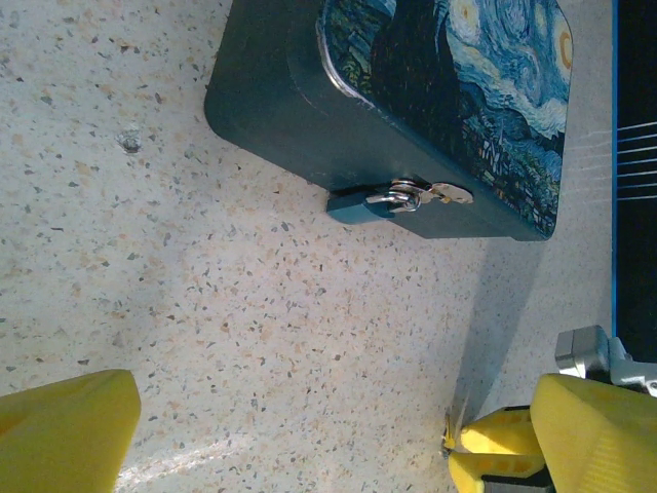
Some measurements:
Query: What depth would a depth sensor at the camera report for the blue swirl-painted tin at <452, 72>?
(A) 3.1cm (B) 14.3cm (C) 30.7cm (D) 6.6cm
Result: (B)
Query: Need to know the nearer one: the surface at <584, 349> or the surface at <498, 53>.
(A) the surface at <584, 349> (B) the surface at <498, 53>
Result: (B)
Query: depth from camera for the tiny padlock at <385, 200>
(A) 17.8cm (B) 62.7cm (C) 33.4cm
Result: (A)
